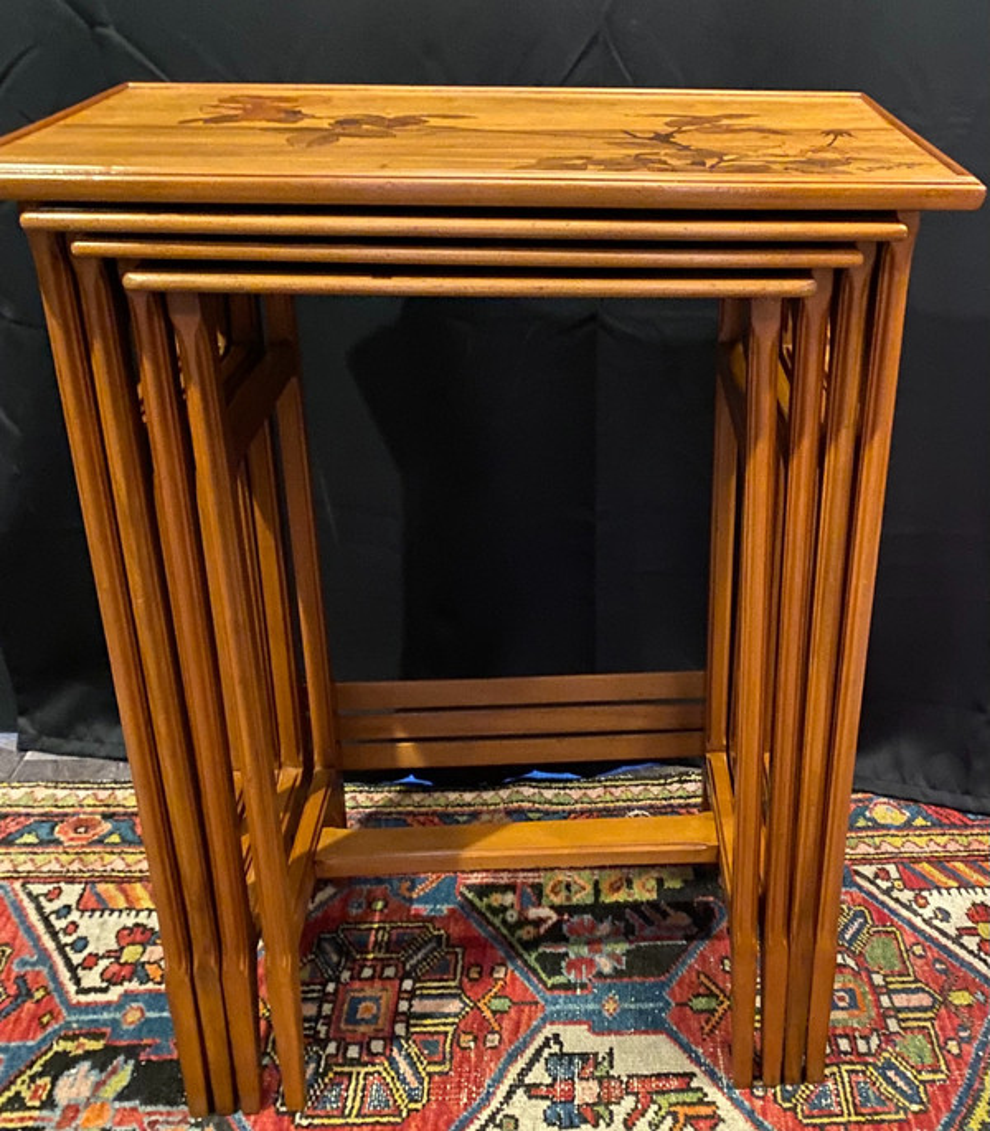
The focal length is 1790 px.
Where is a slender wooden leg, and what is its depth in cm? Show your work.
Pixel: (121, 648)
Edge pixels: (42, 231), (207, 1110)
Size in the image = √((207 - 42)² + (1110 - 231)²) = 894 px
Actual size ≈ 63.0 cm
Depth = focal length × actual size / size in the image = 1790 × 63.0 / 894 = 126.1 cm
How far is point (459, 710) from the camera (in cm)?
170.1
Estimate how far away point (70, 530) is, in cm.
177.3
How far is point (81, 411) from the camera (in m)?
1.205
